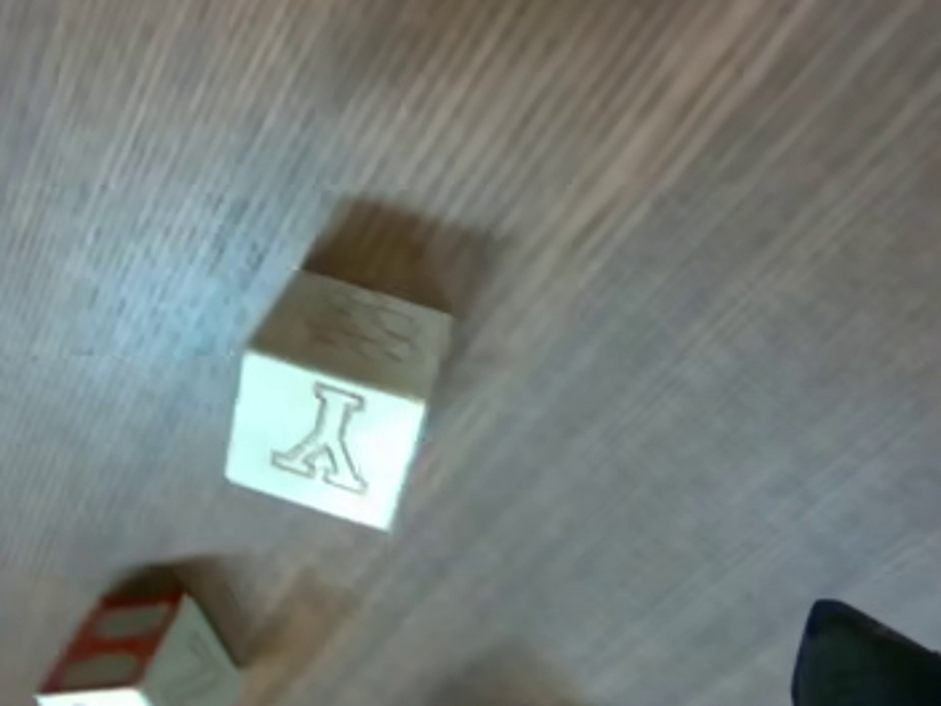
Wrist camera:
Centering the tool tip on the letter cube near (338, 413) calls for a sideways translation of 9 mm to the left.
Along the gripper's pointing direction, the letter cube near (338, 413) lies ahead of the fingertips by 50 mm.
